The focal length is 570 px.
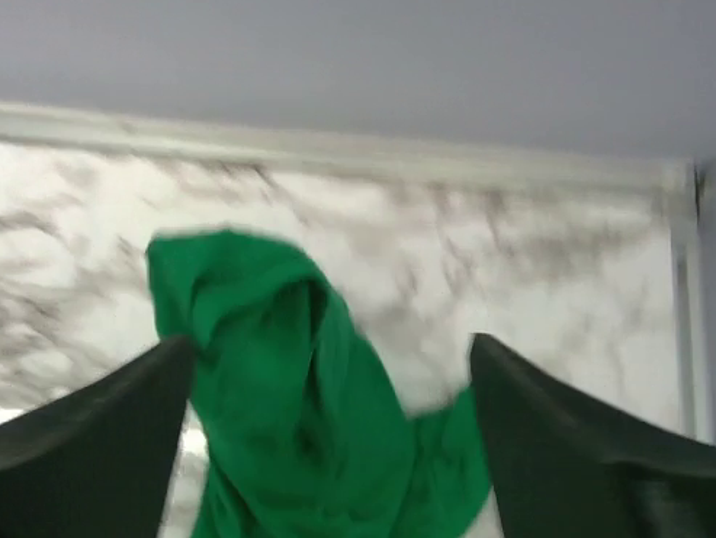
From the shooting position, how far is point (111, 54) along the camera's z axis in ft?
1.481

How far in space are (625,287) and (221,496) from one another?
1.133 feet

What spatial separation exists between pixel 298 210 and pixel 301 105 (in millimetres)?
94

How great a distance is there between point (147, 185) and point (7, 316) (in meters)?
0.153

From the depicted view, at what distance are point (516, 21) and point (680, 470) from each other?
1.214 ft

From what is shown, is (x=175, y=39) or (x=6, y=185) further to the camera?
(x=6, y=185)

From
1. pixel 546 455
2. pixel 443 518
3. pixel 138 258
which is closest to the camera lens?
pixel 546 455

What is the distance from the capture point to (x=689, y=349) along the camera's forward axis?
17.54 inches

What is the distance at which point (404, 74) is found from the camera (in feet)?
1.436

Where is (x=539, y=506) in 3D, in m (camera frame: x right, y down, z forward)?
(0.031, 0.040, 0.096)

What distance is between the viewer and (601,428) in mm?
86

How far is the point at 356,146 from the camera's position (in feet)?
1.621

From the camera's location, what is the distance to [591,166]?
0.488 metres

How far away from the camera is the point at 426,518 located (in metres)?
0.375

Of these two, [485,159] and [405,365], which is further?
[485,159]

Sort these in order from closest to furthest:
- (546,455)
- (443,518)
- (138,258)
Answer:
(546,455) → (443,518) → (138,258)

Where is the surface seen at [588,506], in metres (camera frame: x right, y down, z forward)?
(0.031, 0.032, 0.076)

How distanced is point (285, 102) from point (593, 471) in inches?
18.28

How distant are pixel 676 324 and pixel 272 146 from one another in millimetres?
361

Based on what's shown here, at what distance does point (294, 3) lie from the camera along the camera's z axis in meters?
0.379

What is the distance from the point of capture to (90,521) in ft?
0.297

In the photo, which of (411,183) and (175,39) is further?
(411,183)

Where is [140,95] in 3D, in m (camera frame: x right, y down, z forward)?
(-0.193, -0.154, 0.502)
